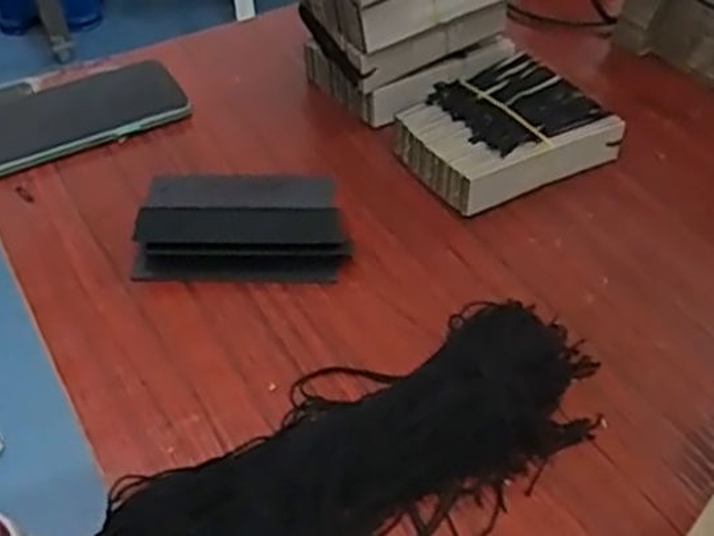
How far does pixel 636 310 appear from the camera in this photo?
0.511 metres

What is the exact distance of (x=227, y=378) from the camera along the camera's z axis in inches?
18.53

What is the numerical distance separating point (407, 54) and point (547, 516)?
1.103 feet

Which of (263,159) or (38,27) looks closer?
(263,159)

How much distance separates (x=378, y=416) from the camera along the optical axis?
41.5 centimetres

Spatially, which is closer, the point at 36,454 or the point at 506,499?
the point at 506,499

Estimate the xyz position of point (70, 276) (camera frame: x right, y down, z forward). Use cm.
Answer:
(-17.3, 0.5, 52.0)

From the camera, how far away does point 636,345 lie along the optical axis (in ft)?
1.627

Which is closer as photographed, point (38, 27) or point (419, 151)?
point (419, 151)

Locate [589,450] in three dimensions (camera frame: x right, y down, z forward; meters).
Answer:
(0.119, 0.093, 0.427)

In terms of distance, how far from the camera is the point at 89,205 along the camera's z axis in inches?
22.70

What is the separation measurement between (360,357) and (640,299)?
181mm

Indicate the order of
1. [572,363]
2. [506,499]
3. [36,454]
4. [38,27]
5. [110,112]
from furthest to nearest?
[38,27], [36,454], [110,112], [572,363], [506,499]

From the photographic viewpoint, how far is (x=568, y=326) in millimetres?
494

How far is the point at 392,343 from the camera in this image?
0.476 meters

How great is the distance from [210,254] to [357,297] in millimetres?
95

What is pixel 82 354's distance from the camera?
478 mm

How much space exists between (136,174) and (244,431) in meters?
0.248

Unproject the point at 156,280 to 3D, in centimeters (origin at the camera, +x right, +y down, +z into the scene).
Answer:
(-12.2, 0.8, 52.4)

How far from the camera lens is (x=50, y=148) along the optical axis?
23.85 inches

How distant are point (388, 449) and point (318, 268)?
0.482ft

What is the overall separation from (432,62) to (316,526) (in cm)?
35.9

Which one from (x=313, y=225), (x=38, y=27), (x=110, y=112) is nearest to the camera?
(x=313, y=225)
